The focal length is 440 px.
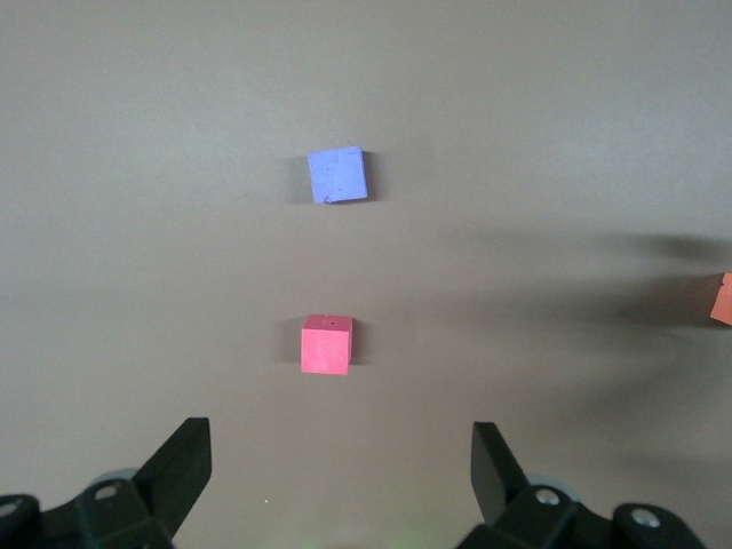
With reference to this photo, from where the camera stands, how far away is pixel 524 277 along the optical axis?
1.930 feet

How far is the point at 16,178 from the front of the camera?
22.90 inches

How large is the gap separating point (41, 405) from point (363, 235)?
541 mm

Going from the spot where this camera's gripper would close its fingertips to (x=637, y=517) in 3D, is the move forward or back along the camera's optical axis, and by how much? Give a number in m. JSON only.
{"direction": "back", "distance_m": 0.068}

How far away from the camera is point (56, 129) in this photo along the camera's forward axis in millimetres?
567

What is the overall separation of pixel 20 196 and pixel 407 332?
1.807ft

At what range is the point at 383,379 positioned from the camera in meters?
0.625

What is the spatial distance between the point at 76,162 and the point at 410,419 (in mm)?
570

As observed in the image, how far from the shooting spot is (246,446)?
2.150 ft

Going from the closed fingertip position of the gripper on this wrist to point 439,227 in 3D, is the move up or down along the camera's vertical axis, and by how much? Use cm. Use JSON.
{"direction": "up", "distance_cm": 13.0}

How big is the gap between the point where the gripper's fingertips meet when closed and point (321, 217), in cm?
44.3

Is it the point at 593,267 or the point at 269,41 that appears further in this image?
the point at 593,267

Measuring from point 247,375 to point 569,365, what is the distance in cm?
45.1

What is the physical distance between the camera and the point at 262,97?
1.807 feet

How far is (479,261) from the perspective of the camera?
58.6 cm

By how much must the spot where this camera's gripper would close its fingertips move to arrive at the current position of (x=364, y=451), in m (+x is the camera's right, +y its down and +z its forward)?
(0.003, 0.190, 0.486)

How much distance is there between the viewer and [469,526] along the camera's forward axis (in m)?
0.671

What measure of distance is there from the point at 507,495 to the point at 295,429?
57.5 cm

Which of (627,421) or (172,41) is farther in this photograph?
(627,421)

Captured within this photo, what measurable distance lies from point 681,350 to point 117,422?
0.812 meters

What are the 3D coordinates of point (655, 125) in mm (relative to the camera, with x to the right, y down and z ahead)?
(354, -191, 543)

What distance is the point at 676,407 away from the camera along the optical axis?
0.620 metres

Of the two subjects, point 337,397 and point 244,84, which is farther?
point 337,397

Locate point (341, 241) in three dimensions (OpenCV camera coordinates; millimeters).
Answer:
(-37, -49, 586)

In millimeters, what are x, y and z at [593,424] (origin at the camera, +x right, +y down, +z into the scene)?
(320, 208, 630)
